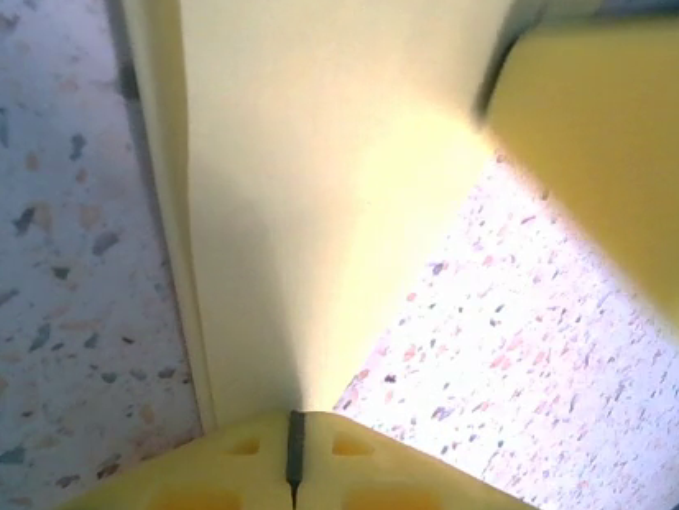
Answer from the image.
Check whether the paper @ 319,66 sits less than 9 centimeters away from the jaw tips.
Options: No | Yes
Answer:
Yes
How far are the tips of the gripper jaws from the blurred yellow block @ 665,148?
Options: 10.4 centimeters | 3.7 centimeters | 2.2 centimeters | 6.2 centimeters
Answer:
6.2 centimeters
